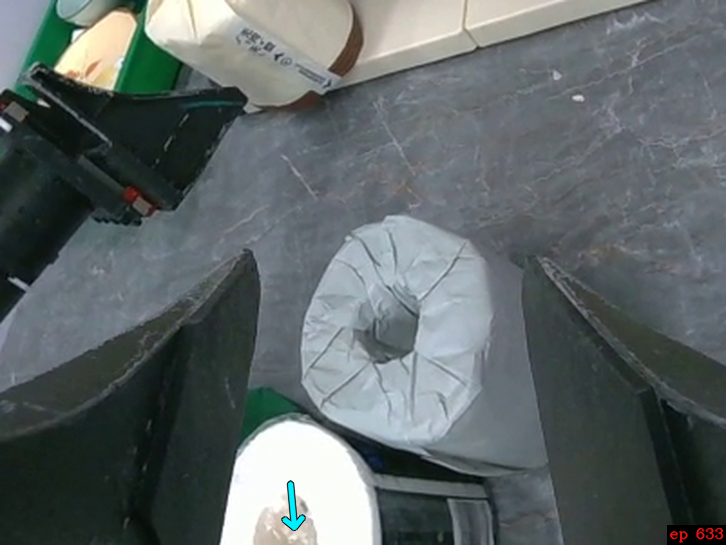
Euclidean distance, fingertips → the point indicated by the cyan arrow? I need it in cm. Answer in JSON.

{"value_cm": 21}

